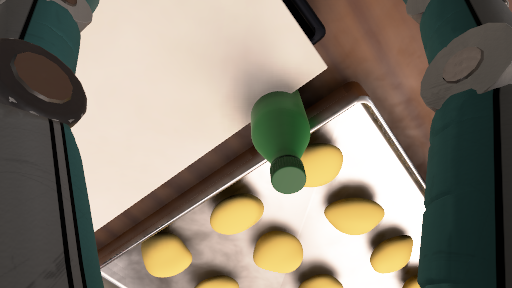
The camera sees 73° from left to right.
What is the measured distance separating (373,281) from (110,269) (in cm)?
48.9

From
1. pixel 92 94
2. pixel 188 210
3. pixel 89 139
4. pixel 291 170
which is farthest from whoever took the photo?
pixel 188 210

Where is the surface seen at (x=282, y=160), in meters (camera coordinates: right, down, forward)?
(0.024, 0.015, 0.310)

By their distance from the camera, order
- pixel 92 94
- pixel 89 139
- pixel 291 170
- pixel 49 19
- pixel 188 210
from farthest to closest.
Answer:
pixel 188 210 > pixel 89 139 > pixel 92 94 > pixel 291 170 > pixel 49 19

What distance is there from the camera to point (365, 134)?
48.8 centimetres

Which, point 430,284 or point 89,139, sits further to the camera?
point 89,139

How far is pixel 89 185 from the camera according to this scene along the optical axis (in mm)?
466

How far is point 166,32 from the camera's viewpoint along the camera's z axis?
364 millimetres

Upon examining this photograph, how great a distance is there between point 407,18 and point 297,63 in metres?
0.150

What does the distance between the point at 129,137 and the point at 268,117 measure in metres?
0.185

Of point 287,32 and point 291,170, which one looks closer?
point 291,170

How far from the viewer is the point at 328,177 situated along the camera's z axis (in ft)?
1.605

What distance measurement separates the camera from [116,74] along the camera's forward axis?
386 mm

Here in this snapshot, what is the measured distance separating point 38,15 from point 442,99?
0.262 ft

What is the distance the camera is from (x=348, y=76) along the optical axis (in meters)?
0.449

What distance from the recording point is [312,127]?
16.75 inches

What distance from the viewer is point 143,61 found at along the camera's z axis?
38.0 centimetres

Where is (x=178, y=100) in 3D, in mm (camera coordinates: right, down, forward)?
(-91, -51, 405)

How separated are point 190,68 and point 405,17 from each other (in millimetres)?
262

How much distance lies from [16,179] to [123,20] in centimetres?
35.3

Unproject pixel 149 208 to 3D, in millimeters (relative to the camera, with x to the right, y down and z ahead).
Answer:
(-172, 104, 558)

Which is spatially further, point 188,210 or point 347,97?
point 188,210

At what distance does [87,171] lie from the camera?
1.490ft
